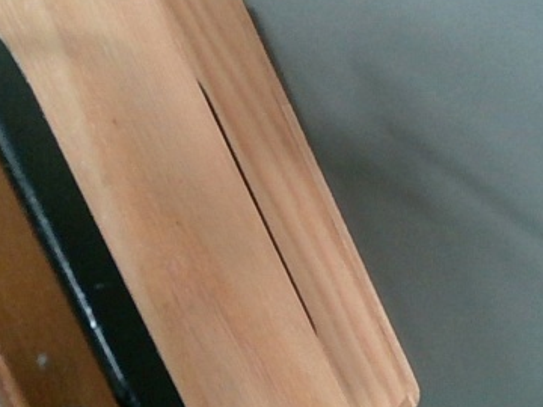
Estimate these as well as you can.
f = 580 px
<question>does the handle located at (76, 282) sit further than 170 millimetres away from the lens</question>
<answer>Nope</answer>
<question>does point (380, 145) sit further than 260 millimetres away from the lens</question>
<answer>Yep</answer>
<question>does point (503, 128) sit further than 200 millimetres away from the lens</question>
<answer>Yep</answer>
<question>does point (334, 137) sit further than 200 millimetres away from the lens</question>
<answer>Yep</answer>
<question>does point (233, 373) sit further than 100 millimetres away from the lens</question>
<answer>Yep</answer>
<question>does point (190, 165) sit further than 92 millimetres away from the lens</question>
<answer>Yep</answer>
